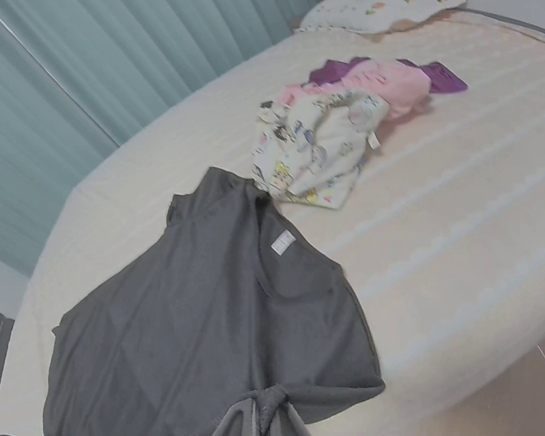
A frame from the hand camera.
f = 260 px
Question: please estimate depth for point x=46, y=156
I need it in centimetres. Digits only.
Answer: 138.8

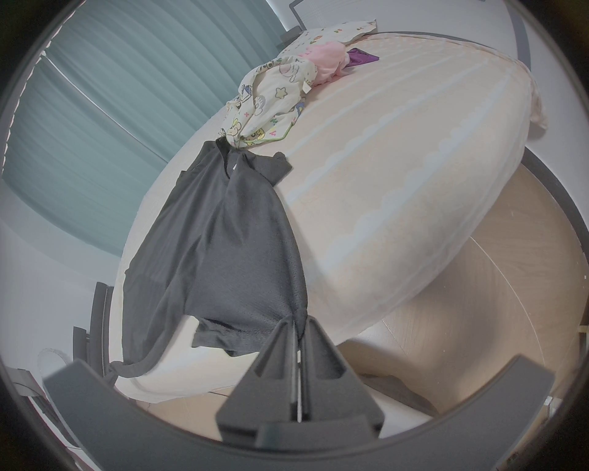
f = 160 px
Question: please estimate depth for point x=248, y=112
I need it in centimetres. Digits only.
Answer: 21.5

